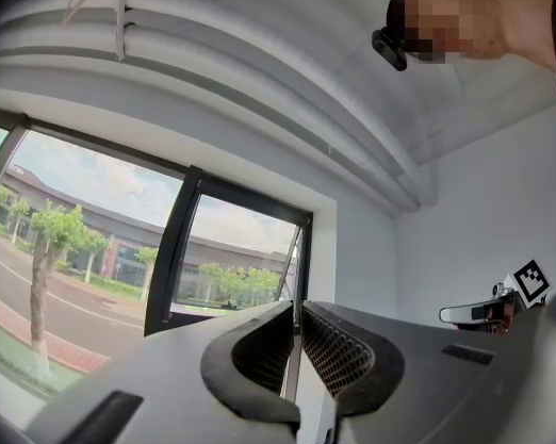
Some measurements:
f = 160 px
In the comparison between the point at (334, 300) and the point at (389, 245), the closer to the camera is the point at (334, 300).
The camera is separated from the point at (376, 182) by 1109mm.
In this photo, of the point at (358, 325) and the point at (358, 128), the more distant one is the point at (358, 128).
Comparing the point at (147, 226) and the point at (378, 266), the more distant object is the point at (378, 266).
